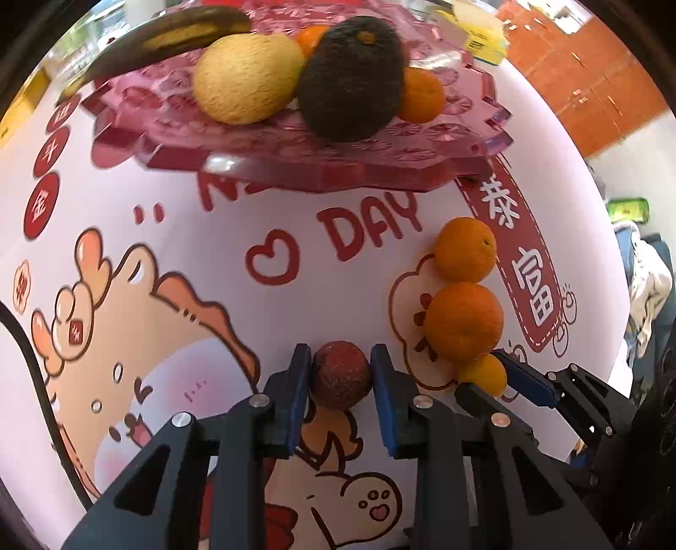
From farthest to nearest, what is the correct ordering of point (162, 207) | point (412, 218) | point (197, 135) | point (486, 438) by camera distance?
1. point (412, 218)
2. point (162, 207)
3. point (197, 135)
4. point (486, 438)

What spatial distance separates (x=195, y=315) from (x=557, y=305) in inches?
12.03

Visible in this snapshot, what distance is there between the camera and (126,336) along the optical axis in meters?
0.107

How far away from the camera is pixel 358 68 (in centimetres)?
8.0

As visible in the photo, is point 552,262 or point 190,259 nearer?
point 190,259

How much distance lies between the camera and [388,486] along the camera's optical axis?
12.5 cm

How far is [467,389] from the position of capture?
12.3 cm

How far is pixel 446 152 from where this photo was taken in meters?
0.101

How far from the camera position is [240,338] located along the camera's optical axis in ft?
0.405

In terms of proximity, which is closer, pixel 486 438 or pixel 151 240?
pixel 486 438

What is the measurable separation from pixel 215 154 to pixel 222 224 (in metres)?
0.069

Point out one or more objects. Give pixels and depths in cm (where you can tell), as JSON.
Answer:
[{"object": "small dark red round fruit", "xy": [341, 376], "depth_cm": 10.6}, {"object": "banana", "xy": [168, 36]}, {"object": "yellow pear", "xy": [247, 76], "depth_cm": 9.0}, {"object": "black cable", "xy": [30, 360]}, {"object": "pink glass fruit tray", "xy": [338, 169]}, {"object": "dark avocado", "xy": [350, 78], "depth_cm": 8.4}]

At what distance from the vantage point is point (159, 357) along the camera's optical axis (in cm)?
11.0

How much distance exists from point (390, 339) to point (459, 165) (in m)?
0.097

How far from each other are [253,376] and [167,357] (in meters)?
0.048

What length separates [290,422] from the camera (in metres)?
0.073

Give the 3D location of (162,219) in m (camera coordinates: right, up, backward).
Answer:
(-0.101, 0.039, -0.122)

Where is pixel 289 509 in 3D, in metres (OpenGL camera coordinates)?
(-0.027, -0.130, -0.109)
